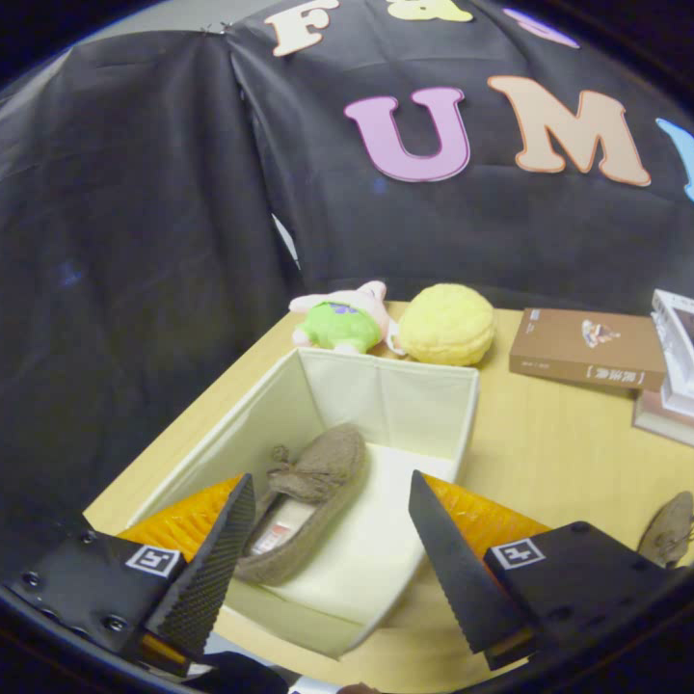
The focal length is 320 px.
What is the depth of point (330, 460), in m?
0.334
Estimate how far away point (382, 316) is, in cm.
59.4
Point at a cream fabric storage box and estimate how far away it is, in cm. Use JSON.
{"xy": [423, 386], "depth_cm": 29.0}
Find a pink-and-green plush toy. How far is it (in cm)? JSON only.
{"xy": [342, 320], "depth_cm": 55.2}
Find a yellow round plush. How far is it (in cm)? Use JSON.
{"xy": [446, 325], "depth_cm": 47.4}
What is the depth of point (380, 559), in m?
0.274
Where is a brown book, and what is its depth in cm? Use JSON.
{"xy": [586, 349], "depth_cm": 39.5}
